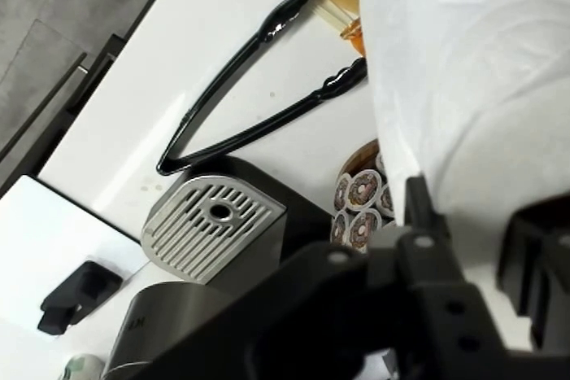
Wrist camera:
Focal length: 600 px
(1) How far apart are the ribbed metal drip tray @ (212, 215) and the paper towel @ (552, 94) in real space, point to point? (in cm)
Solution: approx. 65.3 cm
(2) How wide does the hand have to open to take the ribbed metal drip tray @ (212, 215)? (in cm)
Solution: approx. 12.0 cm
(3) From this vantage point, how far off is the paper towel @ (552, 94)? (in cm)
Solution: approx. 13.0 cm
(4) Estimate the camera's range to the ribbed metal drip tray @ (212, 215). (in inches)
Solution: approx. 29.2 in
